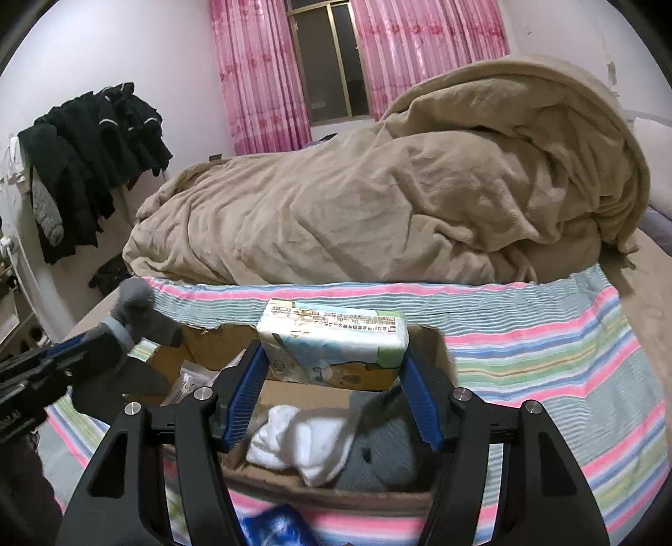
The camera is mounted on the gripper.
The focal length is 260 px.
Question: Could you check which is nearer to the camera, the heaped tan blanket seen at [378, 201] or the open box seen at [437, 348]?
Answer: the open box

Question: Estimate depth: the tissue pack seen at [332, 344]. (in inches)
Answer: approx. 4.0 inches

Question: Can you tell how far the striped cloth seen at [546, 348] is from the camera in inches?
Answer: approx. 7.9 inches

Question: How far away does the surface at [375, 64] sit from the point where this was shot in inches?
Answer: approx. 74.0 inches

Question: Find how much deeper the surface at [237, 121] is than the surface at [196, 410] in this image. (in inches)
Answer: approx. 91.1 inches

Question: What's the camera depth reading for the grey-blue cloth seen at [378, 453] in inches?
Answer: approx. 4.5 inches

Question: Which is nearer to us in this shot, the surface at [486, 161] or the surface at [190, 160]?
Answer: the surface at [486, 161]

